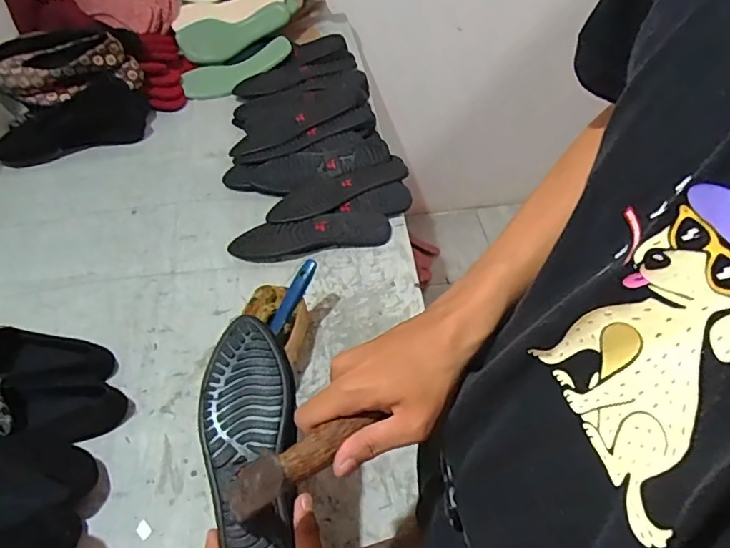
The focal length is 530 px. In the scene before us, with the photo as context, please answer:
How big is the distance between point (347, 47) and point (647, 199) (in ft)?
3.180

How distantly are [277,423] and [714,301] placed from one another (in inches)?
13.20

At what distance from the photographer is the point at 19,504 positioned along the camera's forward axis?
55.0 centimetres

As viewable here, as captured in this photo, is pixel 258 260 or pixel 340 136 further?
pixel 340 136

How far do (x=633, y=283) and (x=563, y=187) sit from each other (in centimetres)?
20.6

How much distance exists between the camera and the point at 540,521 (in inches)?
11.44

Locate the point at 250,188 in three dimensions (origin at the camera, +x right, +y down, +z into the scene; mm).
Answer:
(-190, -142, 877)

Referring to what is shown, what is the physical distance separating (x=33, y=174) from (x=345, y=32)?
26.44 inches

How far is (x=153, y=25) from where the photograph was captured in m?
1.047

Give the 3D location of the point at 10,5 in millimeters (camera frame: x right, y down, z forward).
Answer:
(-688, -521, 1012)

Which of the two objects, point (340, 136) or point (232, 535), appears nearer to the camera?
point (232, 535)

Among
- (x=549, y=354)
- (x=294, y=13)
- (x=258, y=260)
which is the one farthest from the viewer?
(x=294, y=13)

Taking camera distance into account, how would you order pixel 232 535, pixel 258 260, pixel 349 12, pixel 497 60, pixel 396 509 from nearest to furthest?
1. pixel 232 535
2. pixel 396 509
3. pixel 258 260
4. pixel 349 12
5. pixel 497 60

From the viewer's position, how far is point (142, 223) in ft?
2.794

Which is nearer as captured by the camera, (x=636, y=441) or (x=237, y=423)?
(x=636, y=441)

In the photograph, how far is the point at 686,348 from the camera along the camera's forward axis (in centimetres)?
20.9

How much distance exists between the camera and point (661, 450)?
22.2 cm

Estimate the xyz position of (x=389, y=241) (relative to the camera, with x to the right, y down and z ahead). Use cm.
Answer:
(3.7, -5.0, 81.4)

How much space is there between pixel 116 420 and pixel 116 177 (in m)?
0.453

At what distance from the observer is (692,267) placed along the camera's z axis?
199mm

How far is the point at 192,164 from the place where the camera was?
922 millimetres

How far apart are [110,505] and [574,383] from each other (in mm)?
546

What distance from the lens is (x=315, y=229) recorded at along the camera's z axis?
80.1 centimetres
